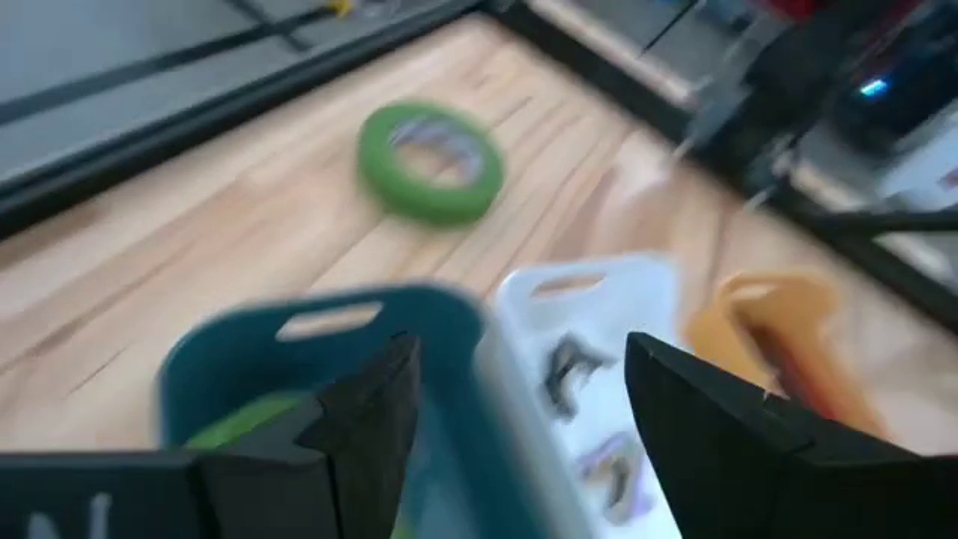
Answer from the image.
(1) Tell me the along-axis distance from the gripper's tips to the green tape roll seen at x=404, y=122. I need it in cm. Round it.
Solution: 33 centimeters
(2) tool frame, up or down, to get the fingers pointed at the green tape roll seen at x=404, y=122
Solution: up
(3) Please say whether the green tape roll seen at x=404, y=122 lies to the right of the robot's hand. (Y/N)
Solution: N
